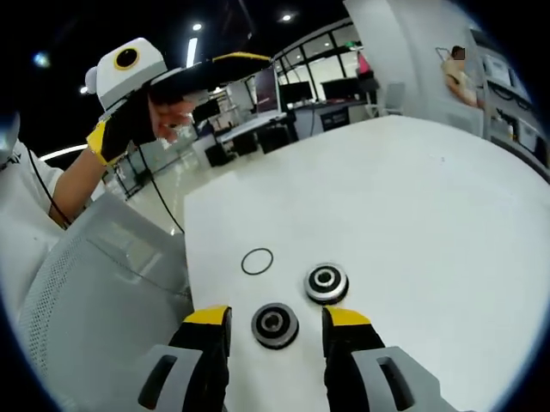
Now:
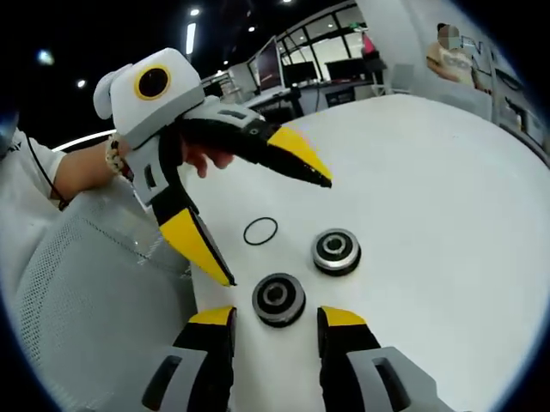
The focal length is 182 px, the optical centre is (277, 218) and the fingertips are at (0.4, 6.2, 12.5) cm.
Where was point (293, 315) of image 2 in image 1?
[288, 339]
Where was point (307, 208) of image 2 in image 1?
[300, 240]
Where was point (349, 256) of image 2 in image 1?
[337, 288]
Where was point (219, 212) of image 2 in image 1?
[217, 239]
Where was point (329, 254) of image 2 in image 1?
[320, 287]
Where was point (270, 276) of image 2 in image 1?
[267, 305]
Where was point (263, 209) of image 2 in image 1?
[259, 240]
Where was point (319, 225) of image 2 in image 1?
[311, 257]
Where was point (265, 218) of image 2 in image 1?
[262, 249]
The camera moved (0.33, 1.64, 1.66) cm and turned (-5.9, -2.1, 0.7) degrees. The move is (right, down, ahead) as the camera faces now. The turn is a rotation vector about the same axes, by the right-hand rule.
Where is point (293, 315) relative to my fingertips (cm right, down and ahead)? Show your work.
In image 1: (288, 339)
Lens distortion: too large to triangulate
Depth ≈ 11.9 cm
Right of the camera ≈ 1.2 cm
Down from the camera ≈ 7.0 cm
From the fingertips = (right, down, depth) - fingertips = (1.2, 7.0, 11.9) - (0.4, 6.2, 12.5) = (0.8, 0.8, -0.6) cm
Would the fingertips close on that exact spot? yes
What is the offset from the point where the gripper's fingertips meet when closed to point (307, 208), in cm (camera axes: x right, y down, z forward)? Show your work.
In image 1: (300, 240)
Lens distortion: small
Corrected for the turn = (300, 240) rotated by (5.9, 2.1, -0.7) degrees = (307, 221)
Disparity in y = 221 - 208 = 13 px
Pixels from centre = 221 - 218 = 3 px
Depth = (focal length × move down - pixels from centre × move ahead) / disparity = (182 × 1.64 - 3 × 1.66) / 13 = (298.48 - 4.98) / 13 = 293.5 / 13 = 22.6 cm
Right of the camera = (x - centre x) × depth / focal length = (307 - 277) × 22.6 / 182 = 3.7 cm
Down from the camera = (y - centre y) × depth / focal length = (208 - 218) × 22.6 / 182 = -1.2 cm
From the fingertips = (right, down, depth) - fingertips = (3.7, -1.2, 22.6) - (0.4, 6.2, 12.5) = (3.3, -7.4, 10.1) cm
Would the fingertips close on that exact spot? no
